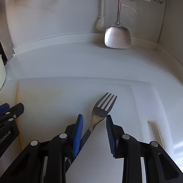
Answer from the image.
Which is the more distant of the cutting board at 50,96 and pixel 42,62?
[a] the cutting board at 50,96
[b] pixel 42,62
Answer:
b
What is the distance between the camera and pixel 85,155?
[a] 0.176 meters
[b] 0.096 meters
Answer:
b
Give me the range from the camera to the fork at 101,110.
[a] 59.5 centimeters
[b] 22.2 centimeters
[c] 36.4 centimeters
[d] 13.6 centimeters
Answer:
d
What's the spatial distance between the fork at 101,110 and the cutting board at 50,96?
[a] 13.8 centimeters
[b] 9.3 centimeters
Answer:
b
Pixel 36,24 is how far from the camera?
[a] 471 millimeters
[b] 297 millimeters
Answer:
b
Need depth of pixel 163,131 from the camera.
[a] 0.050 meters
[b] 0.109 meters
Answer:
b
